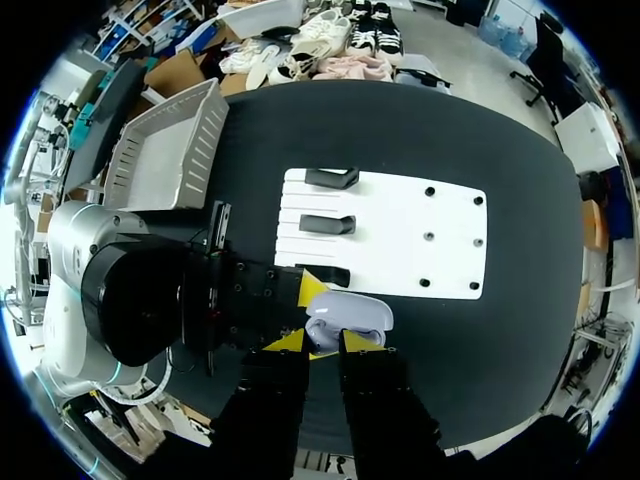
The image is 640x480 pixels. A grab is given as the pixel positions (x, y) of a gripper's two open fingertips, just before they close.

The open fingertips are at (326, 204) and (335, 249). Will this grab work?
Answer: Yes

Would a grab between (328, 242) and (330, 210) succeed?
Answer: Yes

